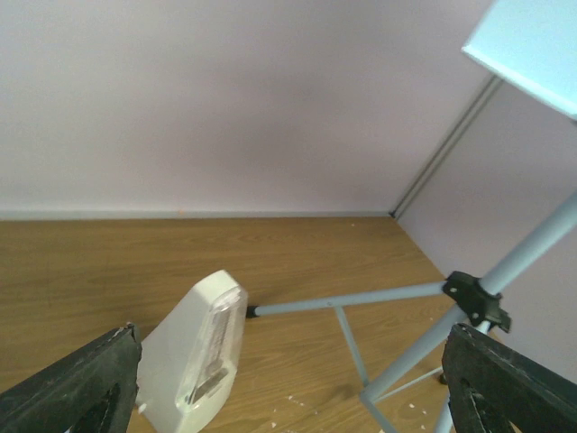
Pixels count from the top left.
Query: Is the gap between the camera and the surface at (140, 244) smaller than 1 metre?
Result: yes
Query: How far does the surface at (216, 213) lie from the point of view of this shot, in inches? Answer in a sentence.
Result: The depth of the surface at (216, 213) is 27.7 inches.
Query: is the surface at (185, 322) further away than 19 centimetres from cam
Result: yes
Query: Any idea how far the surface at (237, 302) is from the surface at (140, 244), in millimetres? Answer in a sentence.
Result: The estimated distance from the surface at (140, 244) to the surface at (237, 302) is 317 millimetres.
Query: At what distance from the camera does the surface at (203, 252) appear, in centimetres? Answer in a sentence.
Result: Measured from the camera, the surface at (203, 252) is 61.2 centimetres away.
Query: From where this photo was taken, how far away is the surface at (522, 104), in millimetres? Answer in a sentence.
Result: The range from the camera to the surface at (522, 104) is 784 millimetres.
